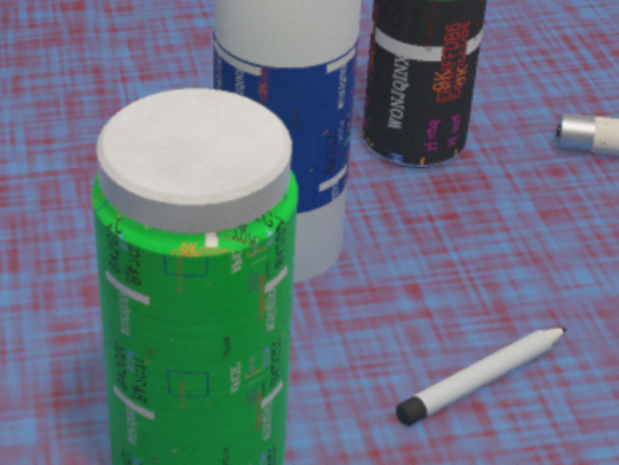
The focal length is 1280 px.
In this image, the depth of the can near 427,21 is roughly 59 cm.
The additional distance from the camera to the spot at pixel 520,392, beyond the jar near 196,299, is 14 cm.
A straight line from the can near 427,21 to the jar near 196,299 would be 24 cm long.
From the viewpoint of this photo, the spot at pixel 483,64 is 73 cm away.
